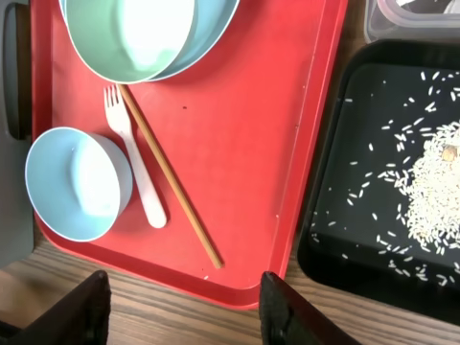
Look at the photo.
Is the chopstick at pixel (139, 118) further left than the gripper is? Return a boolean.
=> True
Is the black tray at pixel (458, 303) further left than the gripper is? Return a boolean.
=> False
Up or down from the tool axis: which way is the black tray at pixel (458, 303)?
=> Down.
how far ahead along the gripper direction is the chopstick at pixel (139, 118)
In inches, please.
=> ~9.3 in.
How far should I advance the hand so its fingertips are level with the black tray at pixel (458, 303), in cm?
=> ~10.9 cm.
